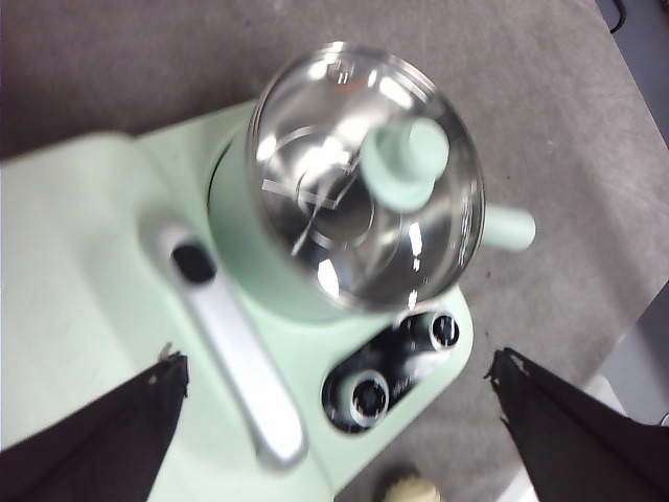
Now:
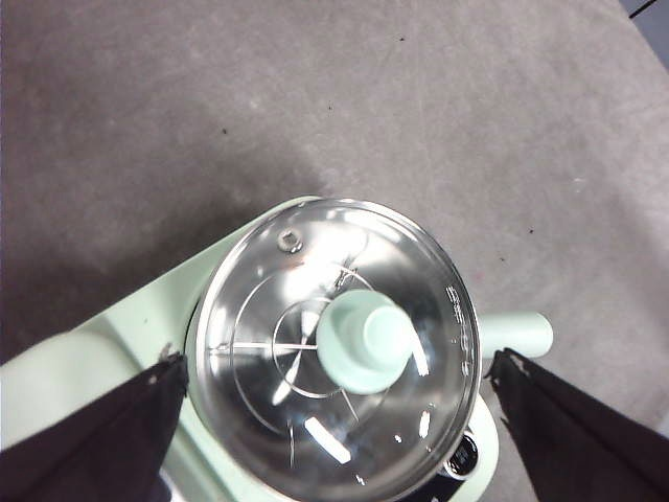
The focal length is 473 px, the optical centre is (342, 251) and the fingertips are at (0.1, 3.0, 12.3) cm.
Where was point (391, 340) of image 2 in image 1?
[435, 145]
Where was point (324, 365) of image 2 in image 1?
[368, 182]
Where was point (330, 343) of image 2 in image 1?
[374, 160]
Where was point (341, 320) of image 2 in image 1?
[385, 139]
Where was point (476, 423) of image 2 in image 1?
[457, 308]
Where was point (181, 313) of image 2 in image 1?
[207, 160]
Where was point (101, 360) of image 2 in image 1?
[146, 174]
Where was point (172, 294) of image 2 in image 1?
[202, 140]
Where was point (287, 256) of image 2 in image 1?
[333, 88]
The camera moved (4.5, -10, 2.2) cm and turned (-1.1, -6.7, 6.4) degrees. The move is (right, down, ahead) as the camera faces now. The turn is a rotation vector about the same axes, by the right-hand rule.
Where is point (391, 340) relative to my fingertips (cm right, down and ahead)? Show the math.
In image 1: (435, 145)
Lens distortion: small
Corrected for the turn = (435, 145) rotated by (1.1, 6.7, -6.4) degrees = (481, 119)
Parallax in y = 119 - 340 = -221 px
Pixels from centre = 119 - 251 = -132 px
Depth = (focal length * move down - pixels from centre * move ahead) / parallax = (473 * (-10) - (-132) * 2.2) / (-221) = (-4730 - (-290.4)) / (-221) = -4439.6 / (-221) = 20.1 cm
Right of the camera = (x - centre x) * depth / focal length = (391 - 342) * 20.1 / 473 = 2.1 cm
Down from the camera = (y - centre y) * depth / focal length = (340 - 251) * 20.1 / 473 = 3.8 cm
From the fingertips = (right, down, depth) - fingertips = (2.1, 3.8, 20.1) - (0.1, 3.0, 12.3) = (2.0, 0.8, 7.8) cm
If I closed now, would that point be between the fingertips? no
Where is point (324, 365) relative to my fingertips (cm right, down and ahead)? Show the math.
In image 1: (368, 182)
Lens distortion: small
Corrected for the turn = (368, 182) rotated by (1.1, 6.7, -6.4) degrees = (416, 166)
Parallax in y = 166 - 365 = -199 px
Pixels from centre = 166 - 251 = -85 px
Depth = (focal length * move down - pixels from centre * move ahead) / parallax = (473 * (-10) - (-85) * 2.2) / (-199) = (-4730 - (-187)) / (-199) = -4543 / (-199) = 22.8 cm
Right of the camera = (x - centre x) * depth / focal length = (324 - 342) * 22.8 / 473 = -0.9 cm
Down from the camera = (y - centre y) * depth / focal length = (365 - 251) * 22.8 / 473 = 5.5 cm
From the fingertips = (right, down, depth) - fingertips = (-0.9, 5.5, 22.8) - (0.1, 3.0, 12.3) = (-1.0, 2.5, 10.5) cm
If I closed now, would that point be between the fingertips? no
